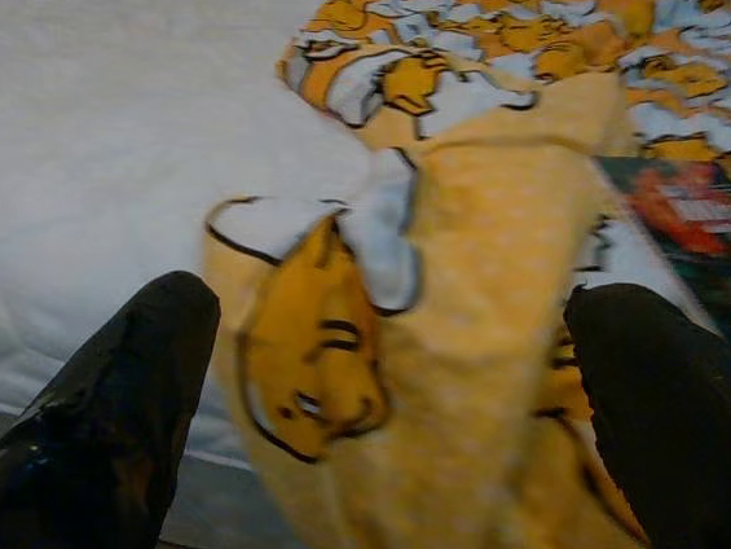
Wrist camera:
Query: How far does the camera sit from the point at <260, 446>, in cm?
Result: roughly 34.8cm
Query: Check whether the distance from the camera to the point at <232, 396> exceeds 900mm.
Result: nope
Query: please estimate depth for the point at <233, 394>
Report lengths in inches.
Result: roughly 13.6in
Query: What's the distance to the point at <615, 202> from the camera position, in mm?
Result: roughly 412mm
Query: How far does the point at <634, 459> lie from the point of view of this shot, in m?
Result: roughly 0.083m
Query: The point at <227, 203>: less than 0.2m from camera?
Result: nope
